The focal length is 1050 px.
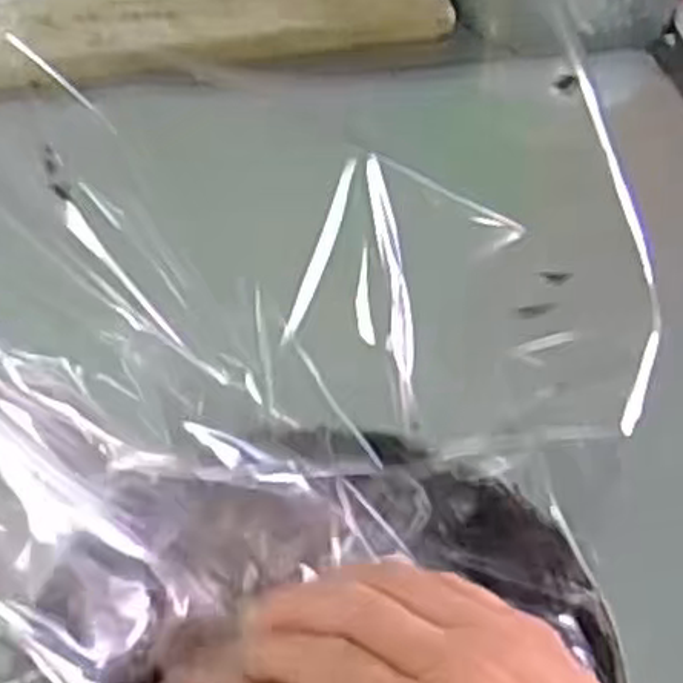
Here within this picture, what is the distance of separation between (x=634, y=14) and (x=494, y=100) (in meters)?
0.166

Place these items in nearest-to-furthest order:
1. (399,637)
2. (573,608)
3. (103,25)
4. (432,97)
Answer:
(399,637) < (573,608) < (432,97) < (103,25)

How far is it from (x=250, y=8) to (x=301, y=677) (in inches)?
22.61

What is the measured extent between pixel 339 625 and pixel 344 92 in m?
0.448

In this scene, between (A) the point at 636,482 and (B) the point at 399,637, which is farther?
(A) the point at 636,482

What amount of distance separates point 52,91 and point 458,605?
0.521m

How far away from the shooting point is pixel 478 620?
0.309 metres

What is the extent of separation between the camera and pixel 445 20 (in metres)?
0.753

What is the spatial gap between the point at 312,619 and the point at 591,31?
56.3 centimetres

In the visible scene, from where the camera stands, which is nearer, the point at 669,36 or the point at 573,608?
the point at 573,608

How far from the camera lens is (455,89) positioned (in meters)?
0.670

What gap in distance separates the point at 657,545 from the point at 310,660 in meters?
0.443

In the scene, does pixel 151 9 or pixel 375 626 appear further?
pixel 151 9

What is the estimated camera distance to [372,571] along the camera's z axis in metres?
0.319

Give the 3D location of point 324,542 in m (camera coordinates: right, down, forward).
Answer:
(-0.006, 0.069, 0.361)

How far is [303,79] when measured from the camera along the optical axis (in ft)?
2.300

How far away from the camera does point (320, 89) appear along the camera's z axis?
0.685 m

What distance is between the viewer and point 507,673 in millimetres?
298

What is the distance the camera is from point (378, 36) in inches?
29.41

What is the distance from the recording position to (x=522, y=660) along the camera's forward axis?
0.305 meters

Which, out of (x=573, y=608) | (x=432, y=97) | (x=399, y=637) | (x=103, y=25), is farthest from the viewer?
(x=103, y=25)

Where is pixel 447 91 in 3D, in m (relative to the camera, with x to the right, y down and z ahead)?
(0.068, -0.161, 0.669)

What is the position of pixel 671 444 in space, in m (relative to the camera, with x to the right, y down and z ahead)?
(0.212, 0.066, 0.668)
